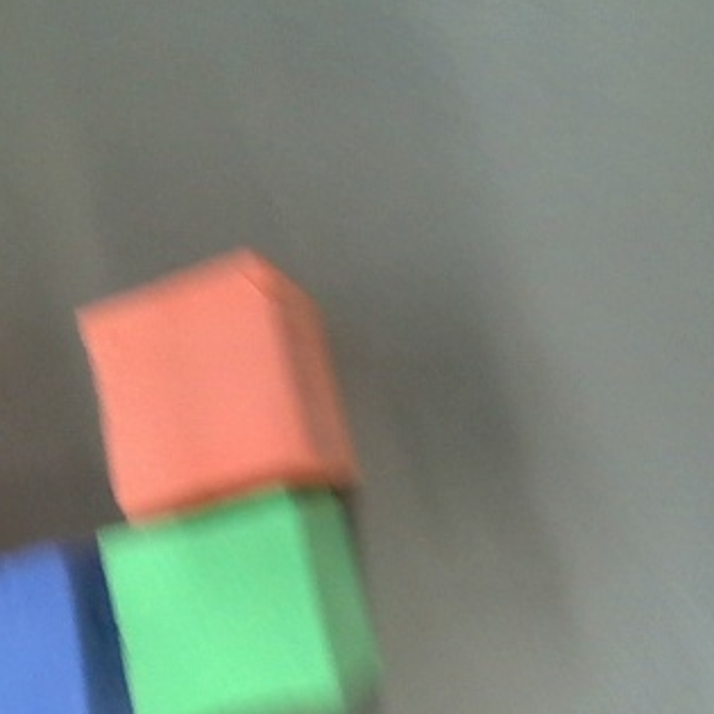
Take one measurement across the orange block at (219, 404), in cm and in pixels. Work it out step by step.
Real size ≈ 6.5 cm
Opposite edges: (191, 269), (238, 493)
Size in the image = sqrt((238 - 191)^2 + (493 - 269)^2) = 229 px
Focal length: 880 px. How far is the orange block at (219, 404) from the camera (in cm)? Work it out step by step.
Depth = focal length * real size / size in the image = 880 * 6.5 / 229 = 25.0 cm
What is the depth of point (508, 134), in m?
0.296
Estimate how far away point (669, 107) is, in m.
0.284
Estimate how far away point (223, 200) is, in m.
0.318
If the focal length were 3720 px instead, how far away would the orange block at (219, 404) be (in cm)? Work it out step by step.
Depth = focal length * real size / size in the image = 3720 * 6.5 / 229 = 105.6 cm
